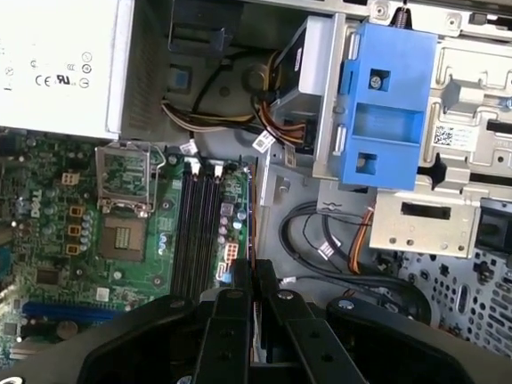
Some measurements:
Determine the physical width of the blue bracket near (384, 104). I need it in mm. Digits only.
45

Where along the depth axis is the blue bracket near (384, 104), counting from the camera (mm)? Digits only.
179

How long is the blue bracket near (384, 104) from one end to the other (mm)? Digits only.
81

